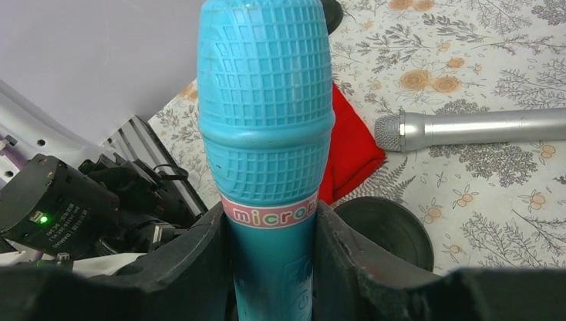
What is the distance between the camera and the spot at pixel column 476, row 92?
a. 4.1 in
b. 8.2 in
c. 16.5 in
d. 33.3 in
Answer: c
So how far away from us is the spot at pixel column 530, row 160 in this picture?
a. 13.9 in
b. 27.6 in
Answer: a
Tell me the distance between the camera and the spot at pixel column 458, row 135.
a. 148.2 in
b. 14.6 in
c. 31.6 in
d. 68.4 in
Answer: b
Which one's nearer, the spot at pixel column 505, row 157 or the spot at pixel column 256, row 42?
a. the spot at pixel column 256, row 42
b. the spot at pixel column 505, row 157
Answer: a
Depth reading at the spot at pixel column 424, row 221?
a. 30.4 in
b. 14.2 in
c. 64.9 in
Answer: b
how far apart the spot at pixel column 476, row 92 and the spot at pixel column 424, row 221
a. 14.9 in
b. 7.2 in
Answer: b
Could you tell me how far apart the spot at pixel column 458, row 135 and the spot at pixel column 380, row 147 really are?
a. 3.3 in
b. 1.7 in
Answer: a
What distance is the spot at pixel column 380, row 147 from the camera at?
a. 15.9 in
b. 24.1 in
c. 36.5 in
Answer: a
